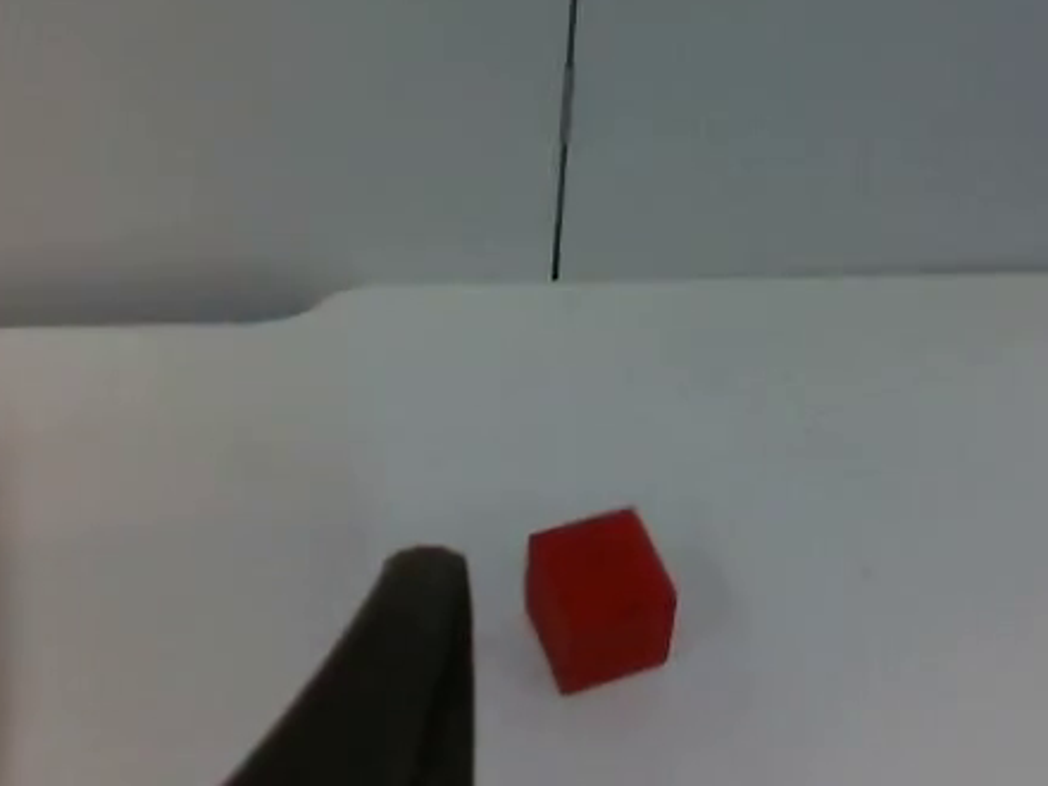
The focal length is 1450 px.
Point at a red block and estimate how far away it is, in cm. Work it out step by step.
Position in the image: (599, 584)
Opposite edges: (576, 523), (625, 674)
Apparent size = √((625 − 576)² + (674 − 523)²) = 159 px
Real size ≈ 6.6 cm
Distance from the camera = focal length × real size / apparent size = 1450 × 6.6 / 159 = 60.2 cm
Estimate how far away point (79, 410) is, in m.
0.73
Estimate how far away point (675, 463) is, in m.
0.72
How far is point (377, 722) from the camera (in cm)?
8.5
